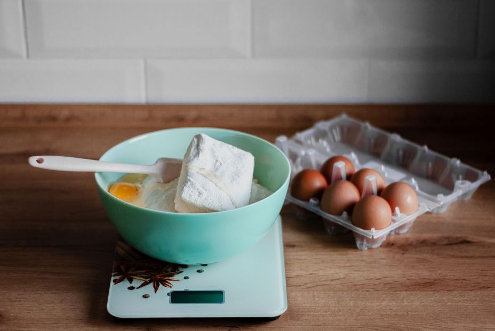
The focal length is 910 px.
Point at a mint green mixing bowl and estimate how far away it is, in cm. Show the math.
Pixel: (196, 226)
Opposite edges: (103, 204), (284, 198)
Size in the image = sqrt((284 - 103)^2 + (204 - 198)^2) = 181 px
Actual size: about 18.2 cm
Distance from the camera = focal length * actual size / size in the image = 910 * 18.2 / 181 = 91.5 cm
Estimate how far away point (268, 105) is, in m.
1.30
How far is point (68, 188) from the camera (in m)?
1.13
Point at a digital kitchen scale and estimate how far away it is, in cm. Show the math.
Pixel: (207, 286)
Opposite edges: (108, 299), (284, 276)
Size in the image = sqrt((284 - 108)^2 + (299 - 276)^2) = 177 px
Actual size: about 17.9 cm
Distance from the camera = focal length * actual size / size in the image = 910 * 17.9 / 177 = 92.0 cm
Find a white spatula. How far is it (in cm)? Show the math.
Pixel: (93, 166)
Opposite edges: (29, 160), (179, 170)
Size in the image = sqrt((179 - 29)^2 + (170 - 160)^2) = 150 px
Actual size: about 15.8 cm
Distance from the camera = focal length * actual size / size in the image = 910 * 15.8 / 150 = 95.9 cm
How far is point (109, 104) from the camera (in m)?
1.30
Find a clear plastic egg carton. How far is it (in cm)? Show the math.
Pixel: (384, 160)
Opposite edges: (277, 146), (472, 192)
Size in the image = sqrt((472 - 277)^2 + (192 - 146)^2) = 200 px
Actual size: about 25.5 cm
Distance from the camera = focal length * actual size / size in the image = 910 * 25.5 / 200 = 116.0 cm
